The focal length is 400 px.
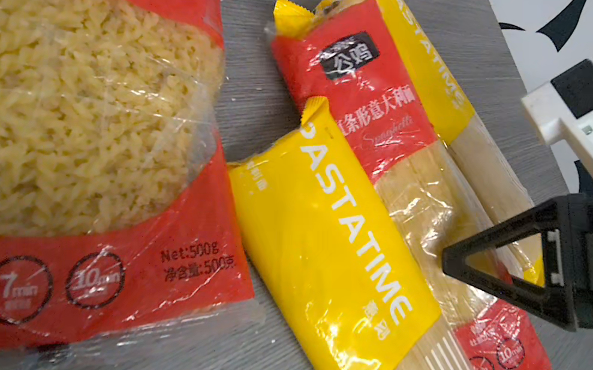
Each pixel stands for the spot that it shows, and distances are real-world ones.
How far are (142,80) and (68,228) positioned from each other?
7.0cm

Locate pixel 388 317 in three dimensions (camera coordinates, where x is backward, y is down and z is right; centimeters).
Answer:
(-23.5, 7.3, 5.6)

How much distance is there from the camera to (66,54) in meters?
0.180

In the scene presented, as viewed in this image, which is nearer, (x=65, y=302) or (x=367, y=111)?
(x=65, y=302)

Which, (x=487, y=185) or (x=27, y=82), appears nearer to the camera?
(x=27, y=82)

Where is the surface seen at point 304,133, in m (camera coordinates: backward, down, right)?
(-0.237, -0.029, 0.006)

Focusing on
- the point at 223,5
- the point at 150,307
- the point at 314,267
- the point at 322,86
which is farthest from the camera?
the point at 223,5

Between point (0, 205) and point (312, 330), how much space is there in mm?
147

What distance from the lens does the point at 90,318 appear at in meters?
0.169

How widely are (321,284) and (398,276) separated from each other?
0.163ft

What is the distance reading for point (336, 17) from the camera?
0.268 meters

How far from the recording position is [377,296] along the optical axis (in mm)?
235

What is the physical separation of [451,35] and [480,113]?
0.316 feet

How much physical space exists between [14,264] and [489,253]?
263 millimetres

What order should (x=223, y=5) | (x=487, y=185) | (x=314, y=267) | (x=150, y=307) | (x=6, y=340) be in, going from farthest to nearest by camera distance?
(x=487, y=185) → (x=223, y=5) → (x=314, y=267) → (x=150, y=307) → (x=6, y=340)

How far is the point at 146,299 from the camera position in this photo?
0.180m

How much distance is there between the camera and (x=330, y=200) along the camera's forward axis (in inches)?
9.25

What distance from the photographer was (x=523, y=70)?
0.592 metres

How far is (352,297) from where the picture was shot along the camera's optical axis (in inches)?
9.07

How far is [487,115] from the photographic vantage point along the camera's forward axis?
440 millimetres

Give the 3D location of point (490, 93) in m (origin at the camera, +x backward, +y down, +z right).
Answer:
(-0.460, -0.104, 0.236)

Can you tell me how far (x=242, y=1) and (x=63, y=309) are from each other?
218 millimetres

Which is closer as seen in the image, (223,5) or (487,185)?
(223,5)
